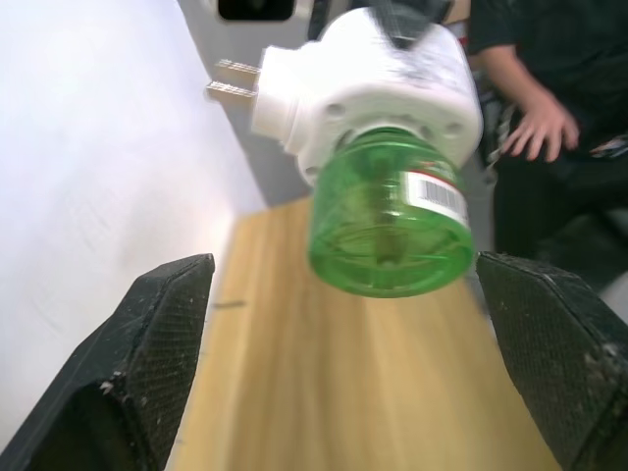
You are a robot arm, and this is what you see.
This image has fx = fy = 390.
| closer one (the spot at pixel (292, 322), the person located at (535, 99)) | the spot at pixel (292, 322) |
| the spot at pixel (57, 133) depth from viewpoint | 0.32 metres |
| the spot at pixel (440, 420) camera distance | 0.29 metres |
| depth of the spot at pixel (336, 182) | 0.11 metres |
| closer one (the spot at pixel (323, 319), the spot at pixel (530, 122)) | the spot at pixel (323, 319) |
